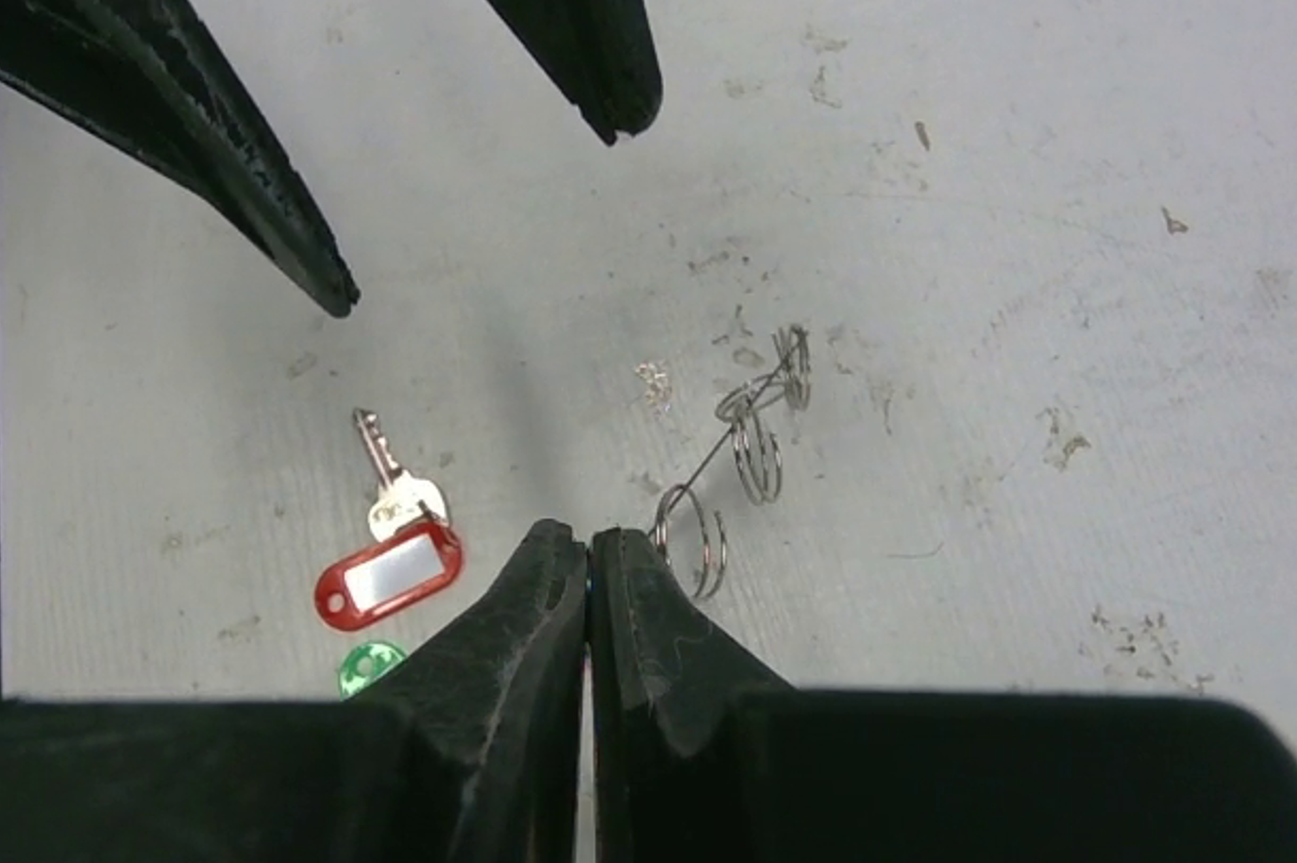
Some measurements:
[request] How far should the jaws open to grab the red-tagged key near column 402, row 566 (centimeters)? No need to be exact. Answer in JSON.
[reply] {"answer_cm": 2}
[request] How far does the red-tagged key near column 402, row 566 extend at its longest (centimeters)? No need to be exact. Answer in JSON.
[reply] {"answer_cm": 5}
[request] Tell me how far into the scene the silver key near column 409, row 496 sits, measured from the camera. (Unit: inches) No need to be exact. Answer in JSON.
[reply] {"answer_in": 12}
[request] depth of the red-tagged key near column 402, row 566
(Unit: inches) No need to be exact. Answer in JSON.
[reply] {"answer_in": 12}
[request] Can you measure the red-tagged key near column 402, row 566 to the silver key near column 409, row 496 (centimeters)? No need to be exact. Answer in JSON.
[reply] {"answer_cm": 2}
